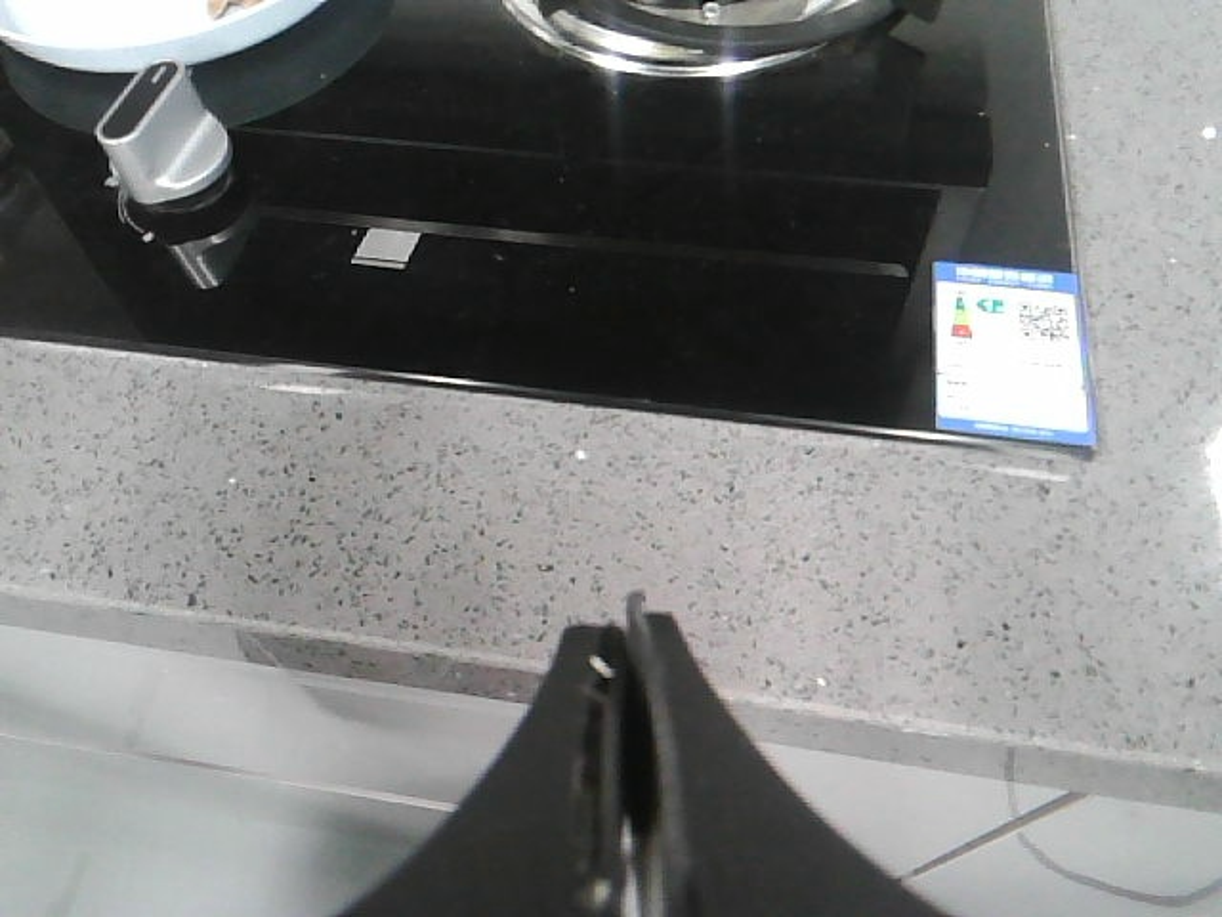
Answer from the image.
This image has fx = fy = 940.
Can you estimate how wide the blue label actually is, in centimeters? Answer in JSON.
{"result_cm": 4.6}

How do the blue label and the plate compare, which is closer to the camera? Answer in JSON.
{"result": "blue label"}

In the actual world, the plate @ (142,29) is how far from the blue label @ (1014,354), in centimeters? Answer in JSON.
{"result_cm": 35.9}

